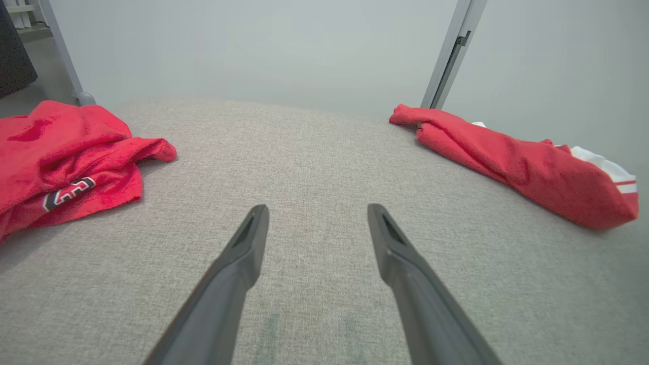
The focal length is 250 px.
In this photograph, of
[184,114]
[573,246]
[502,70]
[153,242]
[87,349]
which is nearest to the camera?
[87,349]

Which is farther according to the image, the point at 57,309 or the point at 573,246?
the point at 573,246

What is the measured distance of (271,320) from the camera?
0.495ft

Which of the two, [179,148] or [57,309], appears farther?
[179,148]

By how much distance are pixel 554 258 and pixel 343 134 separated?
26.2 centimetres

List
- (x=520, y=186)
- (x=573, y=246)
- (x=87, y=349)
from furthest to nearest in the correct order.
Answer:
(x=520, y=186)
(x=573, y=246)
(x=87, y=349)

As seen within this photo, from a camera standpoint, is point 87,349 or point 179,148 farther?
point 179,148

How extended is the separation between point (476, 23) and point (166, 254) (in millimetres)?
788

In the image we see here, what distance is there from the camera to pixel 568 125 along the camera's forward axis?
73.4cm

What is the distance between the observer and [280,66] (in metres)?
0.646

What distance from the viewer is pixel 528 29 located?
589mm

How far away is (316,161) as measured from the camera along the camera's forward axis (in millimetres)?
277

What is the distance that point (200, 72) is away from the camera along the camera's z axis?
65.6 centimetres

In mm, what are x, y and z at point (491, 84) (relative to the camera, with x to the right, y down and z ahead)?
(467, -301, 677)

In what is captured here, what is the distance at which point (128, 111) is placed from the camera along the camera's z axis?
35.1 cm

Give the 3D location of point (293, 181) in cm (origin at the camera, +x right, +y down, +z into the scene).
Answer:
(-3.0, -1.1, 24.5)

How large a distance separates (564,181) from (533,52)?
2.003 feet

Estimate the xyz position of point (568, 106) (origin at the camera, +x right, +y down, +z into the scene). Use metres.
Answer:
(0.723, -0.255, 0.699)

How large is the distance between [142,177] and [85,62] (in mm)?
714

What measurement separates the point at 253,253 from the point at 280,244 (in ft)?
0.360

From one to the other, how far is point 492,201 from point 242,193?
253 millimetres

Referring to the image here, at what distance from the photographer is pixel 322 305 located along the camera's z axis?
16.0 cm

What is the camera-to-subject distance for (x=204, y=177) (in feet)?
0.778
